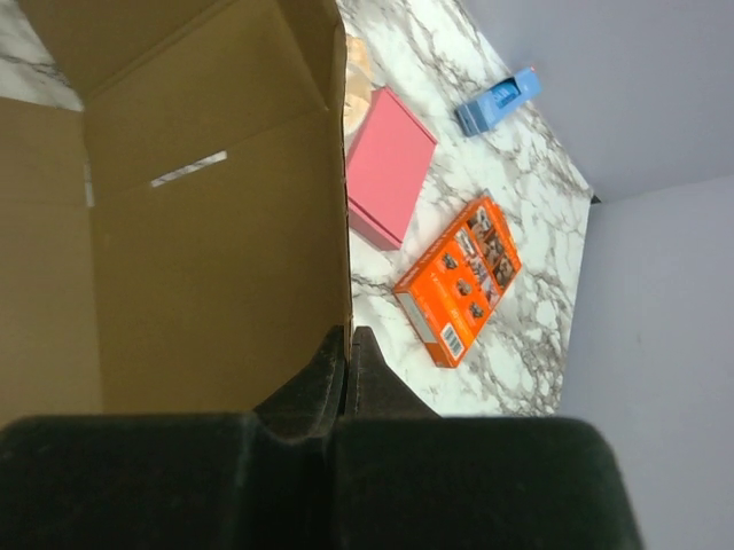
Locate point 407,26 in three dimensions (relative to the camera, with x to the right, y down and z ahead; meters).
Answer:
(0.040, -0.269, 0.480)

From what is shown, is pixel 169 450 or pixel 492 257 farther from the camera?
pixel 492 257

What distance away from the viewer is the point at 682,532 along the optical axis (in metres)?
0.483

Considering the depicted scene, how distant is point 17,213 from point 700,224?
788 mm

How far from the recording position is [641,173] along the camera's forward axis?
2.303 ft

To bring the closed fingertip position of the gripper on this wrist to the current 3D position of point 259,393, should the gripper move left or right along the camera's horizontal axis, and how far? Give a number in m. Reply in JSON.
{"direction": "left", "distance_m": 0.041}

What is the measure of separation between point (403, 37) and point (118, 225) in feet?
1.171

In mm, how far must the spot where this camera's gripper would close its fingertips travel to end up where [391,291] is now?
275

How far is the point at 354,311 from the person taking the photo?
0.394m

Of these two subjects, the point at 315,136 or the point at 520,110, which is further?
the point at 520,110

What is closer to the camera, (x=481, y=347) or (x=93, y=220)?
(x=93, y=220)

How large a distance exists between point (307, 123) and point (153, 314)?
135 millimetres

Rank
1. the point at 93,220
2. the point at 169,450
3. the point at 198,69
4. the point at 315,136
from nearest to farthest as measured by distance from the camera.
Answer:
the point at 169,450
the point at 315,136
the point at 198,69
the point at 93,220

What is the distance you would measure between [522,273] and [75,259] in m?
0.488

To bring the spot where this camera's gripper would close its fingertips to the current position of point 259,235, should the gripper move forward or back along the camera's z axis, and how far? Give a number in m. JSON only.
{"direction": "forward", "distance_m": 0.047}

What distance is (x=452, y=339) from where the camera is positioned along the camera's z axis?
43.8cm

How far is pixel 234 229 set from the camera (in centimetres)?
20.4

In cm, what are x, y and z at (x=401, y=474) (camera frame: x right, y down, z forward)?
(0.2, 1.4, 3.1)

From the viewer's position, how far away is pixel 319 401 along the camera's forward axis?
3.32 inches

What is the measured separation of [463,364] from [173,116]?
0.371 meters

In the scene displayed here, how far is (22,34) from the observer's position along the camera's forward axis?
0.254m

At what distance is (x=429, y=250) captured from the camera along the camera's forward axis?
457mm

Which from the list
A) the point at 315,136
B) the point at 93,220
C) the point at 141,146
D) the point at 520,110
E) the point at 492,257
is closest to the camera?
the point at 315,136

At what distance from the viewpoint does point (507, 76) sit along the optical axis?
61.1 centimetres

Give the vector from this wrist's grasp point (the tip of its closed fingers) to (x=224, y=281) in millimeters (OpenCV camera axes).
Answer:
(-61, -18, 56)

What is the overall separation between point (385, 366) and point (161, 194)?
0.185 metres

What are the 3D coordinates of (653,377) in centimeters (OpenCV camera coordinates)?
(37.2, 13.2, 58.6)
